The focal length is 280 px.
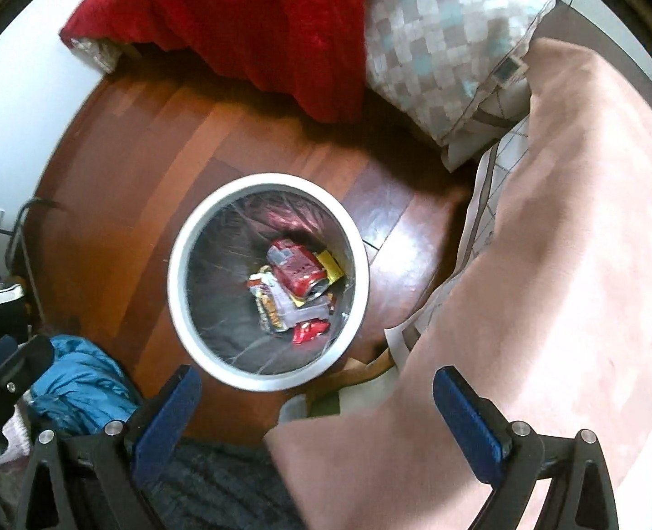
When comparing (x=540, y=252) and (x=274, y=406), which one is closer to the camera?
(x=540, y=252)

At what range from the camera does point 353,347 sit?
1.770 feet

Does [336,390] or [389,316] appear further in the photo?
[389,316]

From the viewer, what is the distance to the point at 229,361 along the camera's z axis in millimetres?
317

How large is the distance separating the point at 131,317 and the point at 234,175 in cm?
46.9

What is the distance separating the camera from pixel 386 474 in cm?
14.1

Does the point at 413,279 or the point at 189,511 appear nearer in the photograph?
the point at 189,511

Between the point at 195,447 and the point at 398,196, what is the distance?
57.1 cm

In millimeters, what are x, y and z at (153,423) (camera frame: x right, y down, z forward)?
(-52, 46, 62)

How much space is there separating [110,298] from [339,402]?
0.746 m

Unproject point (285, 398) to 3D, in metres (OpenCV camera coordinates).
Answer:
(-0.084, 0.278, 0.538)

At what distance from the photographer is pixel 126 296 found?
638 mm

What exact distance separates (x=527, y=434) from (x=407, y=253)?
0.512 m

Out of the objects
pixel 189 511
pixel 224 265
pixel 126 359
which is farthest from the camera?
pixel 126 359

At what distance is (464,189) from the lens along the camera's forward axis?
551mm

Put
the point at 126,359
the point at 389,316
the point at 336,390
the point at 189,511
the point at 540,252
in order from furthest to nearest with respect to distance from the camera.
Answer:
the point at 126,359 > the point at 389,316 > the point at 336,390 > the point at 189,511 > the point at 540,252

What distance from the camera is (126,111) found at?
30.26 inches

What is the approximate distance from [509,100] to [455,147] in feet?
0.588

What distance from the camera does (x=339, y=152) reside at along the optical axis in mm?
603

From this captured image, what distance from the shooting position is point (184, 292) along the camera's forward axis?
1.086 feet

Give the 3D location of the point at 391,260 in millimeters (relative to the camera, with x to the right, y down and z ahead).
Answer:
(132, -10, 554)

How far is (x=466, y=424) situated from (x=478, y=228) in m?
0.315

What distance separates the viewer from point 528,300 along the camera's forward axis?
12.9 cm
